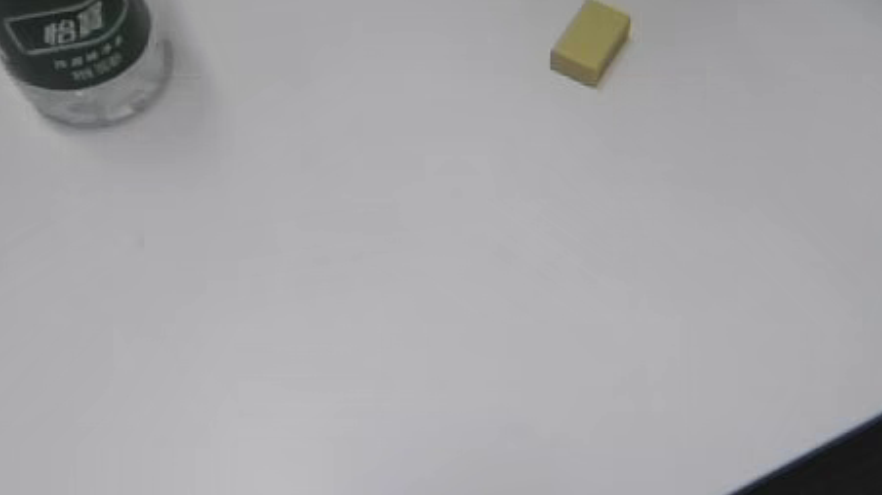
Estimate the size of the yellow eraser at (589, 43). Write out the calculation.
Real size ≈ 3.4 cm
Endpoints: (568, 76), (613, 8)
Apparent size = sqrt((613 - 568)^2 + (76 - 8)^2) = 82 px
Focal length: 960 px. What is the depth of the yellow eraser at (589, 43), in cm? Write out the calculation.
Depth = focal length * real size / apparent size = 960 * 3.4 / 82 = 39.8 cm
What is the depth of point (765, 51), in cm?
39.7
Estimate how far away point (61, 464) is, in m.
0.32
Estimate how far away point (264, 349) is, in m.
0.34
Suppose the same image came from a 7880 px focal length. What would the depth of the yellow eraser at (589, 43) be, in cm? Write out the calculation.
Depth = focal length * real size / apparent size = 7880 * 3.4 / 82 = 326.7 cm
